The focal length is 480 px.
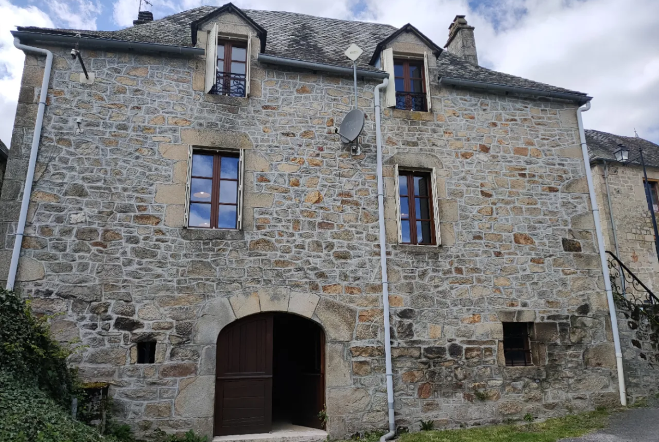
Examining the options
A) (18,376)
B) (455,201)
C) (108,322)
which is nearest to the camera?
(18,376)

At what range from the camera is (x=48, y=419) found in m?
4.38

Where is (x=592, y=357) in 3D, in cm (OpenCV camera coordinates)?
(408, 211, 743)

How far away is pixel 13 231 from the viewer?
6055 millimetres

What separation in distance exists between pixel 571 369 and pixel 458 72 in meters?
5.25

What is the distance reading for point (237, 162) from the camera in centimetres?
710

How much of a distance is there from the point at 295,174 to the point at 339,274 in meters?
1.62

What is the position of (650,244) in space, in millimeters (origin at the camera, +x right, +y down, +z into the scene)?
(9177, 676, 13695)

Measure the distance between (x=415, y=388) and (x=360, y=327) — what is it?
1.15m

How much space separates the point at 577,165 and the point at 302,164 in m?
4.82

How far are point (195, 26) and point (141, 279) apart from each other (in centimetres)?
385

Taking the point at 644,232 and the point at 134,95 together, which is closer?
the point at 134,95

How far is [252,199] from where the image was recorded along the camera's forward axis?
6863 millimetres

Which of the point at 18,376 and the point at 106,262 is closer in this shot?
the point at 18,376

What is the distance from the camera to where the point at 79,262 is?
6180 mm

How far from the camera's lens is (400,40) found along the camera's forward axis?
325 inches

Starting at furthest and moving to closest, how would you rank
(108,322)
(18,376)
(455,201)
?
1. (455,201)
2. (108,322)
3. (18,376)

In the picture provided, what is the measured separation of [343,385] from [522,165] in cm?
465

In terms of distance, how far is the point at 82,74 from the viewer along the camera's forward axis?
6836 mm

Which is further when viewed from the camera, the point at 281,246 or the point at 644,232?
the point at 644,232

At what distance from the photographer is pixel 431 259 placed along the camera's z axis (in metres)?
7.21

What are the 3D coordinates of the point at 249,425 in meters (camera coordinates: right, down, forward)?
(-1.06, 2.70, 6.34)

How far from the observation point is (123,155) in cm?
667
